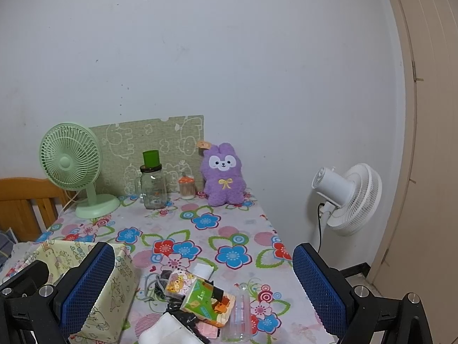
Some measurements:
After turning this image 90 degrees to the left, is the green lid in the bottom or top half? Answer: bottom
Which way would a fan aimed from the white fan at 352,196 at the purple plush rabbit push the air, left or right as seen by the camera? Answer: left
A pointer held at the green desk fan at 68,152 should indicate the white fan at 352,196. Which way in the image does it aim horizontally, right or left? Answer: right
If you scanned the image starting at its right edge, which would you reach last, the green lid or the purple plush rabbit? Answer: the green lid
